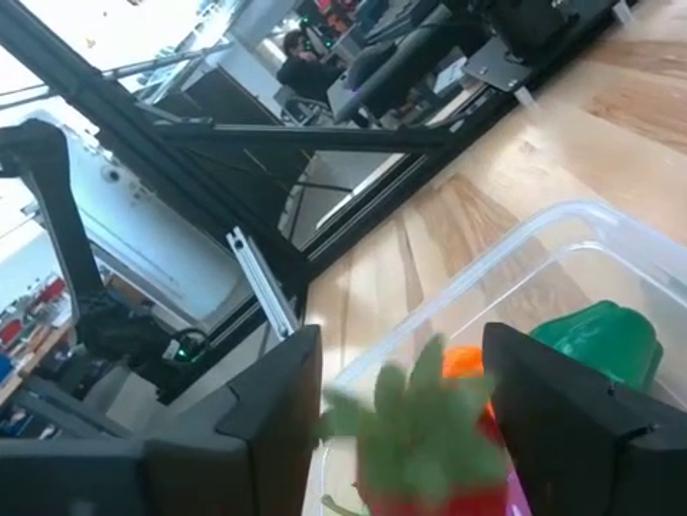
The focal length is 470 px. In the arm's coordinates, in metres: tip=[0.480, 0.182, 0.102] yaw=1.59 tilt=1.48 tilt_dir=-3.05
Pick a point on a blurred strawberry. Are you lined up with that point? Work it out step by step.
Blurred strawberry: at (408, 429)
Where the gripper would land if lowered vertically: below the picture
Error right in the picture ~ -0.006 m
Error up in the picture ~ -0.017 m, ignoring height (the point only appears above the landing spot because of the viewpoint)
Picture right, in the arm's axes = (cos(yaw), sin(yaw)) = (cos(1.59), sin(1.59)) = (-0.019, 1.000)
Picture up, in the arm's axes = (-sin(yaw), cos(yaw)) = (-1.000, -0.019)
Move = error right * picture right + error up * picture up = -0.006 * (-0.019, 1.000) + (-0.017) * (-1.000, -0.019) = (0.017, -0.006) m
Goal = tip + move = (0.480, 0.182) + (0.017, -0.006) = (0.497, 0.176) m
Length of the move = sqrt(0.017**2 + (-0.006)**2) = 0.018 m
Lined up (within 0.02 m)? 0.018 < 0.02, so yes
